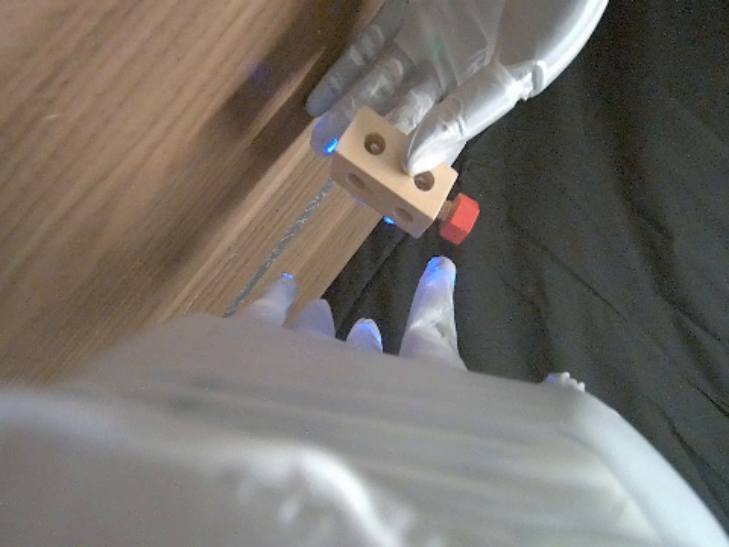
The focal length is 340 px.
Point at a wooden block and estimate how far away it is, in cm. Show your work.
Pixel: (404, 196)
Endpoints: (341, 138), (440, 209)
Apparent size = √((440 − 341)² + (209 − 138)²) = 122 px
Real size ≈ 6.0 cm
Depth = focal length × real size / apparent size = 340 × 6.0 / 122 = 16.7 cm
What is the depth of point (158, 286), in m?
0.243
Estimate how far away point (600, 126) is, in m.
0.670
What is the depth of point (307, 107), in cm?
25.2
